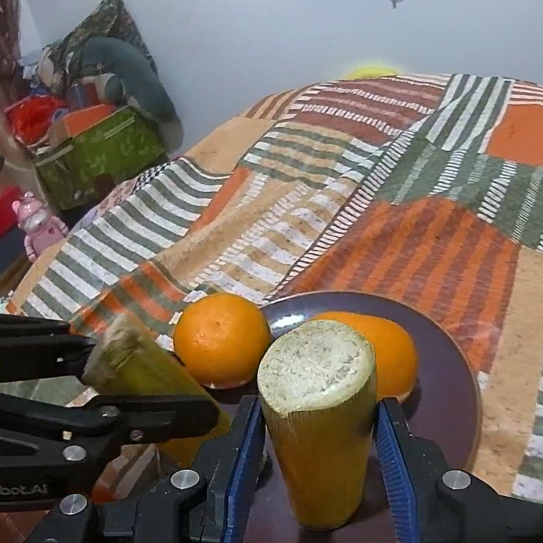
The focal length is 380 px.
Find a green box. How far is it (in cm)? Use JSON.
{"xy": [121, 145], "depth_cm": 128.1}
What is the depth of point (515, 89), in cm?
47.4
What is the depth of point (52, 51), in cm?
104.3
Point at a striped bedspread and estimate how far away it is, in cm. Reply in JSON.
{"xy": [491, 205], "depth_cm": 32.8}
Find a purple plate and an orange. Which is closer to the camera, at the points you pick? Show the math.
Purple plate: at (443, 404), depth ≈ 19.8 cm
Orange: at (396, 357), depth ≈ 17.6 cm
Depths: 17.6 < 19.8
Answer: orange
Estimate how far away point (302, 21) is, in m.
1.00
